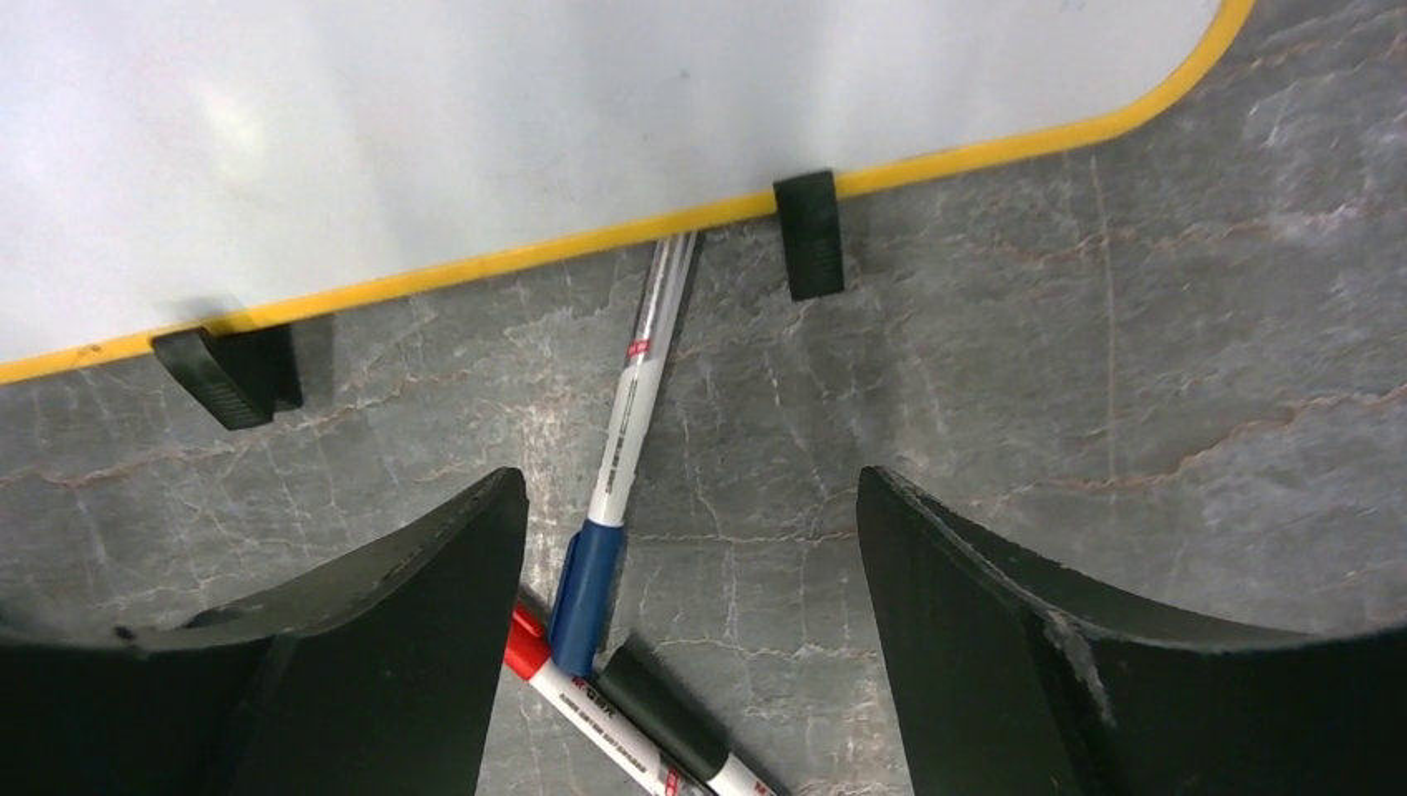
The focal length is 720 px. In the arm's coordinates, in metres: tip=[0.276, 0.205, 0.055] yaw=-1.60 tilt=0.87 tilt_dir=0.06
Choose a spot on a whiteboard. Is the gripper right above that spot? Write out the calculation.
Whiteboard: pixel (271, 150)
Going straight down, the gripper lands at: (712, 460)
Gap right in the image: about -0.085 m
Gap up in the image: about 0.069 m
Image right, in the arm's axes = (cos(yaw), sin(yaw)) = (cos(-1.60), sin(-1.60)) = (-0.029, -1.000)
Image up, in the arm's axes = (-sin(yaw), cos(yaw)) = (1.000, -0.029)
Move = gap right * image right + gap up * image up = -0.085 * (-0.029, -1.000) + 0.069 * (1.000, -0.029) = (0.071, 0.083) m
Goal = tip + move = (0.276, 0.205) + (0.071, 0.083) = (0.347, 0.288) m
Distance to move = sqrt(0.071^2 + 0.083^2) = 0.109 m
Lined up (within 0.02 m)? 0.109 >= 0.02, so no
